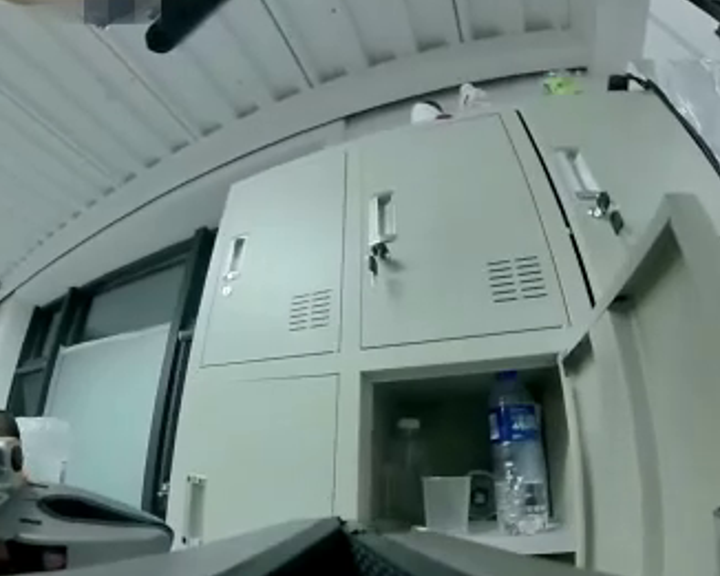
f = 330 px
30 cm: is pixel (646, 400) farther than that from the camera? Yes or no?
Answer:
no
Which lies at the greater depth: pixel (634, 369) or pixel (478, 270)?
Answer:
pixel (478, 270)
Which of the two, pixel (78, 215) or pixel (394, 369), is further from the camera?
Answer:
pixel (78, 215)
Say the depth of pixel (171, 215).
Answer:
~185.6 cm
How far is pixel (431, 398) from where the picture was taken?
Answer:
~58.1 cm
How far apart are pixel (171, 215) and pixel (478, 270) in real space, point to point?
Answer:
~196.2 cm
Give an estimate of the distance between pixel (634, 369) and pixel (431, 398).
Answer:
~41.8 cm
